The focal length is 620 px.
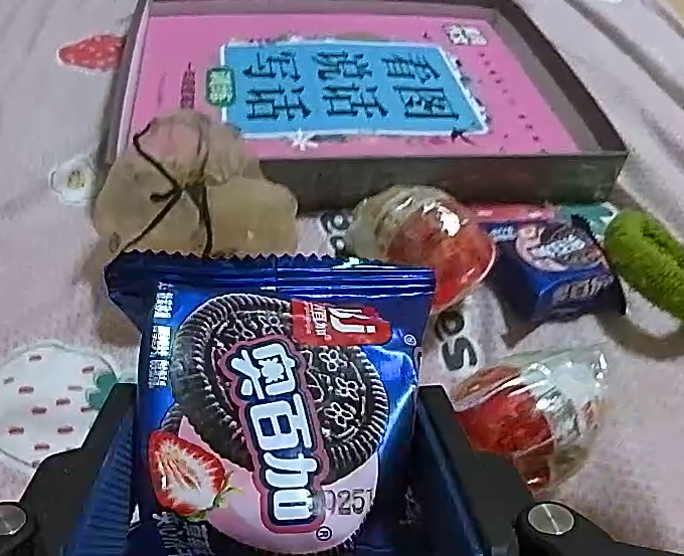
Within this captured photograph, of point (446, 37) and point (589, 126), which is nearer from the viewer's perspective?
point (589, 126)

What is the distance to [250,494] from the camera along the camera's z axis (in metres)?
0.10

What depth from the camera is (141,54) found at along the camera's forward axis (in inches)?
15.88

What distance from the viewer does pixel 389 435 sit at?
0.359ft

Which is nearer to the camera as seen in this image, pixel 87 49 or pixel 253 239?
pixel 253 239

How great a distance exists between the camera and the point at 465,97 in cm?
41.6

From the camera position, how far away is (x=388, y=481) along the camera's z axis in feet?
0.36

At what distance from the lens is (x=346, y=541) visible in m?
0.10

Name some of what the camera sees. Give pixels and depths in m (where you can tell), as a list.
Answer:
- blue cookie packet [275,405]: 0.108 m
- brown mesh pouch [184,194]
- small blue packet [561,269]: 0.278 m
- pink book [355,94]: 0.401 m
- shallow dark box [546,179]: 0.348 m

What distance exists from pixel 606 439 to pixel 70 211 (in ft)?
0.91

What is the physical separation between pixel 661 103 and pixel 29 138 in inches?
18.51

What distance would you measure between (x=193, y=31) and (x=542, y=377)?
1.219 feet

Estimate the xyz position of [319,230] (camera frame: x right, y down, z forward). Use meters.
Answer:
(-0.012, -0.025, 0.323)

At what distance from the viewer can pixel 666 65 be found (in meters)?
0.49

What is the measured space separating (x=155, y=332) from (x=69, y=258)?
0.19 meters

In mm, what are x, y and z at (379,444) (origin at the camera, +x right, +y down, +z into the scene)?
(7, 30, 108)

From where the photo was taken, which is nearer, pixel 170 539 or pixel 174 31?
pixel 170 539

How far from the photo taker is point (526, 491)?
9.1 cm
